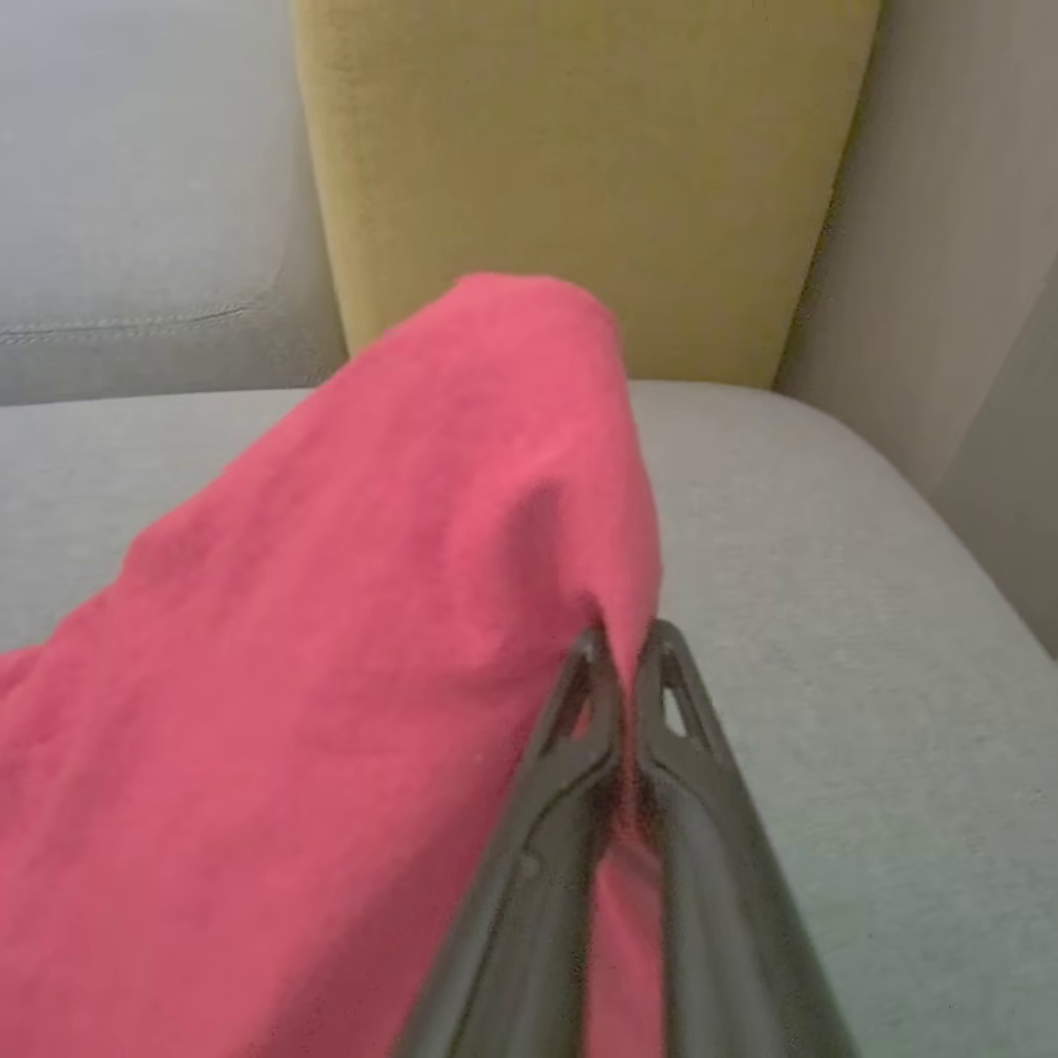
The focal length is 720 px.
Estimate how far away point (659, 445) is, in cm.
35.4
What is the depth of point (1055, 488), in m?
0.429
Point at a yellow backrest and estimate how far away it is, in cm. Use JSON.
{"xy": [591, 147], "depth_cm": 38.1}
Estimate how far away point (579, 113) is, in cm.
36.9
